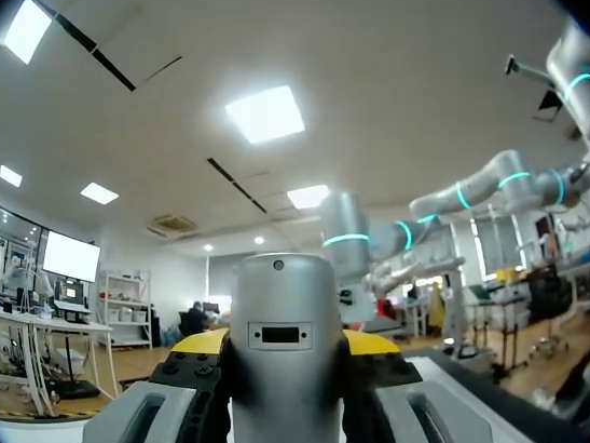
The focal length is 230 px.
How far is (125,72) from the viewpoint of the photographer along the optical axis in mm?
1203

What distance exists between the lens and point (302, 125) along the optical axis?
2.115 m

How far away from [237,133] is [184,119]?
0.578m

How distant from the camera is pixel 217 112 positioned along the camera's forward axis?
1917mm

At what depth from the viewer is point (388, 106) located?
1.948 meters

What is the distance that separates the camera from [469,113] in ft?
6.036

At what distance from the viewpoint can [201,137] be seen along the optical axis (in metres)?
2.187

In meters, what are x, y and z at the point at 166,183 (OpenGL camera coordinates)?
(-1.800, 0.561, -2.835)

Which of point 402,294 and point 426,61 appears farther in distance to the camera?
point 402,294

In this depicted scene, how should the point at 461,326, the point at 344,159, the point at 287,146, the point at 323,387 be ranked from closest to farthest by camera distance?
the point at 323,387
the point at 461,326
the point at 287,146
the point at 344,159

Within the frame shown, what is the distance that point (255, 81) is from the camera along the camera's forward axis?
1.656m

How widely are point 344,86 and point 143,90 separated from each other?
1.788m

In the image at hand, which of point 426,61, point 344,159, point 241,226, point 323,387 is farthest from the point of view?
point 241,226

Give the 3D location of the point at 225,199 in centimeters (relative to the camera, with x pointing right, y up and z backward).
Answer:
(-107.7, 35.3, -346.2)

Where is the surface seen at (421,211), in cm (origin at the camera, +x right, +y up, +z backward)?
(46.9, 4.3, -75.9)

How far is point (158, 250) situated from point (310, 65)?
5.077 metres

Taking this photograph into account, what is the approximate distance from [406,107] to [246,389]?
251.8 cm

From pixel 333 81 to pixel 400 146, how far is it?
1290mm

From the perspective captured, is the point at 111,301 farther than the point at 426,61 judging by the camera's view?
Yes

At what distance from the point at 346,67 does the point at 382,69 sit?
320 millimetres

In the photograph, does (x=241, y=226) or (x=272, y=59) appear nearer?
(x=272, y=59)

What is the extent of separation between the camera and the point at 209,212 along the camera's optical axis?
3.825 metres

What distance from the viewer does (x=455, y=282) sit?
1.810 meters
